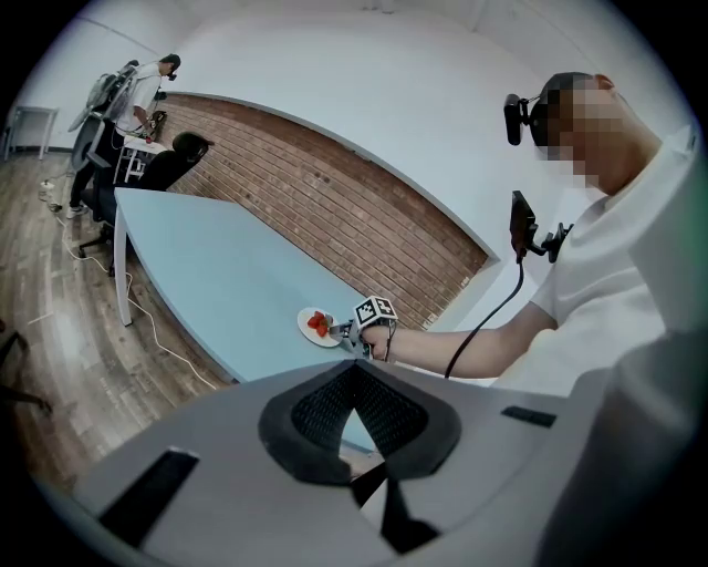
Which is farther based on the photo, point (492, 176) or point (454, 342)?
point (492, 176)

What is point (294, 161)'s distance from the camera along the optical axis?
87.4cm

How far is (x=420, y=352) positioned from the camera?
13.11 inches

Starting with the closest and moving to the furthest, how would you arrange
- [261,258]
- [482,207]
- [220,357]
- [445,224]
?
[220,357] < [261,258] < [482,207] < [445,224]

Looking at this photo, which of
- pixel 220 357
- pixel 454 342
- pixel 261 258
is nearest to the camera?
pixel 220 357

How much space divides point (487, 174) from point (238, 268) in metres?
1.21

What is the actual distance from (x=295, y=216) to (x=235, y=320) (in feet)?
2.60

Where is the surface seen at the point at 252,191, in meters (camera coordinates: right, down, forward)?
(-0.682, -0.602, 0.946)

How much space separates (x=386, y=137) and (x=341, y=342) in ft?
3.10

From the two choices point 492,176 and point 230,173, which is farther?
point 230,173

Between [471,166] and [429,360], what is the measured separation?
936mm

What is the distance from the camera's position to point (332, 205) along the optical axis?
91.6cm

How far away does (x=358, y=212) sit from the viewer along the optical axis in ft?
2.98

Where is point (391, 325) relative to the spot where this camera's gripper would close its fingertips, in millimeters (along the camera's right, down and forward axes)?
(81, 55, 280)

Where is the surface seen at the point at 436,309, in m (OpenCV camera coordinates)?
(0.517, 0.184, 0.979)

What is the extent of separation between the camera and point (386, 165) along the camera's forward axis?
734mm

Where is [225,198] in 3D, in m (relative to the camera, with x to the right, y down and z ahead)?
(-0.949, -0.601, 0.977)

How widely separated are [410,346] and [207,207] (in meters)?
1.05

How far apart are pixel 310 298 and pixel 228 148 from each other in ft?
4.42

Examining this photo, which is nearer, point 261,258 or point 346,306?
point 261,258

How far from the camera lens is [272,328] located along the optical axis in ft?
1.28

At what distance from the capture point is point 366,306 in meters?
0.41

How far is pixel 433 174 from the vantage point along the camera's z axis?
2.275ft

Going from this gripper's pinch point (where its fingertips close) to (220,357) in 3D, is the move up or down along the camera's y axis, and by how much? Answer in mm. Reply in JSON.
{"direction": "down", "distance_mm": 90}

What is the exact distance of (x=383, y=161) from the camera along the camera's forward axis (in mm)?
713

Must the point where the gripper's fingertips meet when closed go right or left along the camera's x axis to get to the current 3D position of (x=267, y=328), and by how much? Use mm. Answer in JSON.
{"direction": "left", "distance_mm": 223}

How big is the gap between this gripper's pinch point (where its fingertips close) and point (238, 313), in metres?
0.38
